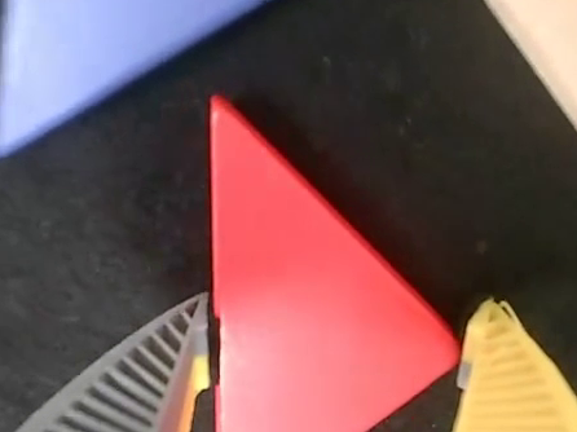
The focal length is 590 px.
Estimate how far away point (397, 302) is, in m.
0.110
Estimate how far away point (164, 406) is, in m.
0.093
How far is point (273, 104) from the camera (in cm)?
10.2
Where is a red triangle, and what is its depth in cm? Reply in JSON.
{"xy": [331, 343], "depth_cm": 11.3}
